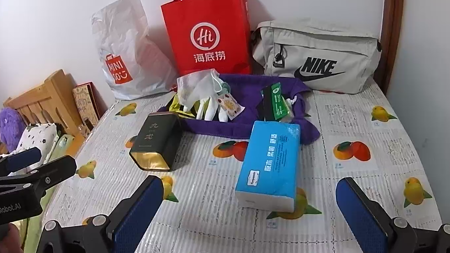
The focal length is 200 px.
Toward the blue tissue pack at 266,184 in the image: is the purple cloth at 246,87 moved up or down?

Down.

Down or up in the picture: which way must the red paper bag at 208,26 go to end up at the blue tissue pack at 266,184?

Down.

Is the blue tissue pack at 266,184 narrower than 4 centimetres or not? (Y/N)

N.

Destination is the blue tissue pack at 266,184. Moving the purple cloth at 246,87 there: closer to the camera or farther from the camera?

Closer.

